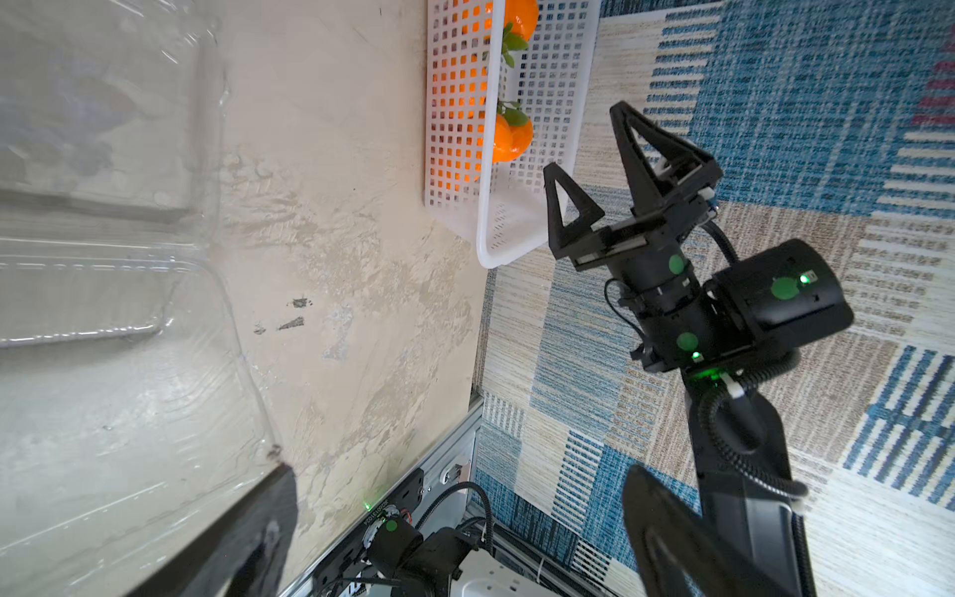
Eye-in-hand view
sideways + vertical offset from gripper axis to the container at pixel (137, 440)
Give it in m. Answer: Left 0.214 m, then down 0.094 m.
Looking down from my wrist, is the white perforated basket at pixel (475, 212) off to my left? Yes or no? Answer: No.
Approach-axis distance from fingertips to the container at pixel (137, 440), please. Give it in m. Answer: ~0.092 m.
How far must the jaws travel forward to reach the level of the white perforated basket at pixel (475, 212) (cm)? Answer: ~26.3 cm.
